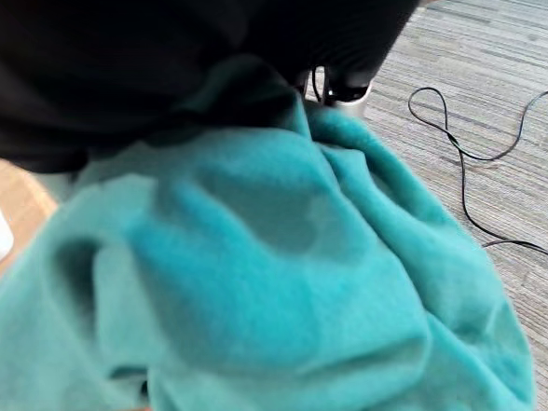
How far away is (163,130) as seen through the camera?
7.0 cm

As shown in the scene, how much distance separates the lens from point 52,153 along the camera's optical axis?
0.06 m

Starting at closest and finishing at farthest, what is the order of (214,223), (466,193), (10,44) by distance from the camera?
(10,44) < (214,223) < (466,193)

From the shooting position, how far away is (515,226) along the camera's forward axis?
593mm

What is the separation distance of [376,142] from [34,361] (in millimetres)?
110

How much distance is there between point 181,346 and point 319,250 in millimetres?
36

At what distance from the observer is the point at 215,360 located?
6.0 cm

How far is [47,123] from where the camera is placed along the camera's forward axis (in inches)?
2.26

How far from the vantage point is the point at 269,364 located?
0.197ft

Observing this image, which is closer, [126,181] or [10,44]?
[10,44]

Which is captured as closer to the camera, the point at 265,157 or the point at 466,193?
the point at 265,157

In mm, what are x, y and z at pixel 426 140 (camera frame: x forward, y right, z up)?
(786, 401, 171)

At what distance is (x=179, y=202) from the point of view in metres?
0.07

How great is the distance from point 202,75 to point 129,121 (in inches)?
0.73

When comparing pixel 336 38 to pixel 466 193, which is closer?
pixel 336 38

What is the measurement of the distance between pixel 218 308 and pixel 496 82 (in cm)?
111.7

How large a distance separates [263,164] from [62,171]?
0.157 feet

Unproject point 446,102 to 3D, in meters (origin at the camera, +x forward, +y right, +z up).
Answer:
(0.861, 0.494, 0.292)

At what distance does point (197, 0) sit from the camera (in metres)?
0.05

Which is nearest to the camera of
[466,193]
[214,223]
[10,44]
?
[10,44]

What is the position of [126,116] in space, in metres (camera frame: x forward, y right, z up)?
(0.062, -0.031, 0.019)

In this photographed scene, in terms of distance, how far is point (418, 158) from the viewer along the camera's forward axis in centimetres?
75.2

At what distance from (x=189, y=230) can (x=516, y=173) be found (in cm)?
83.5
